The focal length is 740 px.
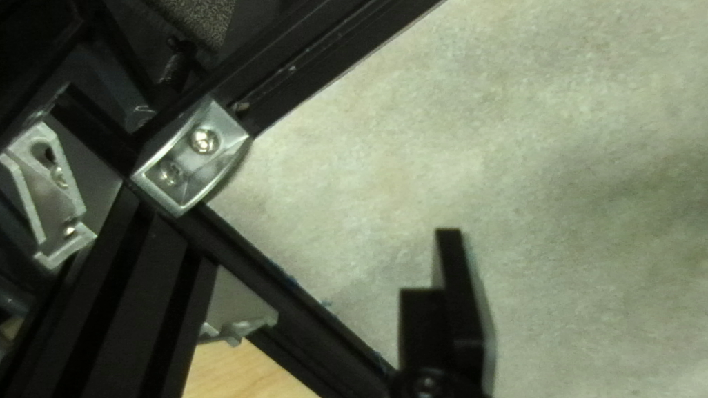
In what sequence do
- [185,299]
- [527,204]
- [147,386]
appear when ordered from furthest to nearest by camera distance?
[527,204], [185,299], [147,386]

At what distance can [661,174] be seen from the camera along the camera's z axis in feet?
0.784

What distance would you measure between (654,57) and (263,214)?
0.131 m

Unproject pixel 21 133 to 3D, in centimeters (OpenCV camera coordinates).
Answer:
(-9.3, -1.8, 20.9)

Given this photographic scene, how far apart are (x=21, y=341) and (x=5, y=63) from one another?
134 mm

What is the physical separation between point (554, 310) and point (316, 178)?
106 millimetres

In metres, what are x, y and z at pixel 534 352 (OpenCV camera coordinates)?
(0.071, 0.061, 0.288)

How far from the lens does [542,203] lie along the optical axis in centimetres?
24.6

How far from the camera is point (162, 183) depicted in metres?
0.224

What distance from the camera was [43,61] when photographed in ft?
0.952

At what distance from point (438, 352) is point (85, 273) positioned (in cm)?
10.7

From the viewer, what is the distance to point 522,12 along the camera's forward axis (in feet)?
0.683

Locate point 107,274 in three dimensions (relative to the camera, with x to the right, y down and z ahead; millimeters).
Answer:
(-64, 20, 194)

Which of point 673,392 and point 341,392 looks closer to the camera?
point 341,392

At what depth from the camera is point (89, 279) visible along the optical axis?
18.8cm

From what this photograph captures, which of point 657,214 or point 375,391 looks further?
point 375,391

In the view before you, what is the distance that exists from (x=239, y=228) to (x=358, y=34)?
3.18 inches

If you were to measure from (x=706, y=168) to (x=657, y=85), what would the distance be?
0.038 metres

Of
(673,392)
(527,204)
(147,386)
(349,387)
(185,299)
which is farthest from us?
(673,392)

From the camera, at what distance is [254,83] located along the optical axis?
22.3 centimetres

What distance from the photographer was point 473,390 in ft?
0.341

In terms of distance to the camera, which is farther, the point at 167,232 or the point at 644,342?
the point at 644,342

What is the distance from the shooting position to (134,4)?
1112mm
